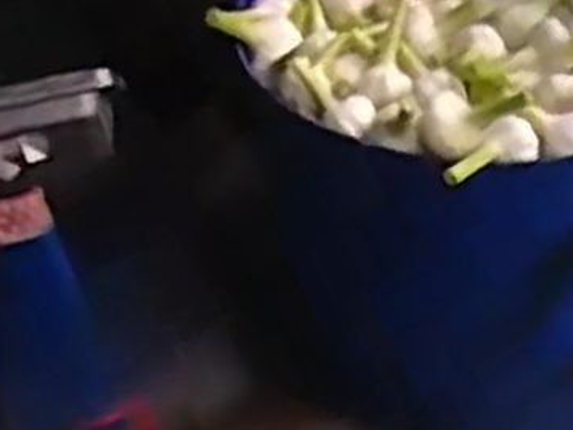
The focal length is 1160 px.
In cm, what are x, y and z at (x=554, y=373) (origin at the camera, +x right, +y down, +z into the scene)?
(31.9, 19.0, 135.5)

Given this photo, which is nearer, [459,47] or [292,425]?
[459,47]

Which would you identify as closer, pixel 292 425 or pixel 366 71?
pixel 366 71

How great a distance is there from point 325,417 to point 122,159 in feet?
1.645

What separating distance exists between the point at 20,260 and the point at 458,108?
99.4 centimetres

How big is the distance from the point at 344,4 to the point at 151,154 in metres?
0.461

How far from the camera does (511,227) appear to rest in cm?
118.1

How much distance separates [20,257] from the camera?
1.902 metres

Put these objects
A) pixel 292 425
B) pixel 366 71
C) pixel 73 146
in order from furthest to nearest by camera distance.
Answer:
pixel 292 425
pixel 366 71
pixel 73 146

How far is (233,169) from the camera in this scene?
1.673 m

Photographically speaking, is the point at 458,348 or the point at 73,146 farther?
the point at 458,348

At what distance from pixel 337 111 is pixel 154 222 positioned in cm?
64.6

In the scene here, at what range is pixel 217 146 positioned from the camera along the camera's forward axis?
5.432ft

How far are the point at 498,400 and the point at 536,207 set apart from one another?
31.3 cm

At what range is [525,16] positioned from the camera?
1248mm

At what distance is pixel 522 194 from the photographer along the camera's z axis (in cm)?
115.5

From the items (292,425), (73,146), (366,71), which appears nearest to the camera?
(73,146)

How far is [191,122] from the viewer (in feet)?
5.392

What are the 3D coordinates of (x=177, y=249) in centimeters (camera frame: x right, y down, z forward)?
(-15.9, 5.2, 179.1)

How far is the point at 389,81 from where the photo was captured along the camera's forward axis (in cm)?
121.5

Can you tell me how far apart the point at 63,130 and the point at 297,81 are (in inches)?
9.59

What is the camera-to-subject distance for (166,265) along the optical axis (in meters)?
1.820

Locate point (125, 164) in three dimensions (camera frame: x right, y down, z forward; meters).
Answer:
(-0.221, -0.072, 1.702)
